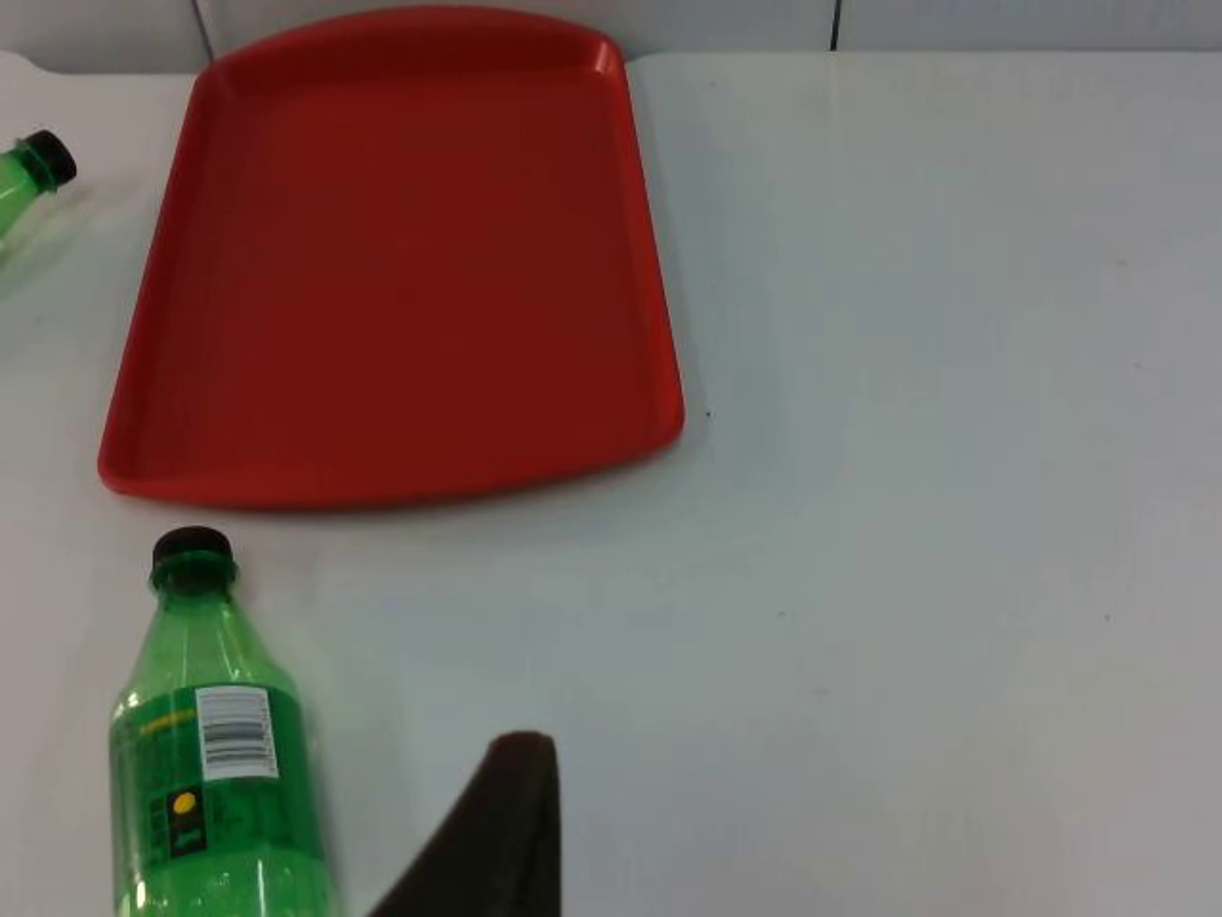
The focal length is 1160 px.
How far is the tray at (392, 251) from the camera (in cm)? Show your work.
True span ≈ 26.0 cm
Opposite edges: (140, 291), (652, 224)
Span in the image = √((652 − 140)² + (291 − 224)²) = 516 px
Distance from the camera = focal length × true span / span in the image = 1160 × 26.0 / 516 = 58.4 cm
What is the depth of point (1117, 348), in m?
0.55
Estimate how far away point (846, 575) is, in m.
0.47
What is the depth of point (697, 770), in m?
0.42
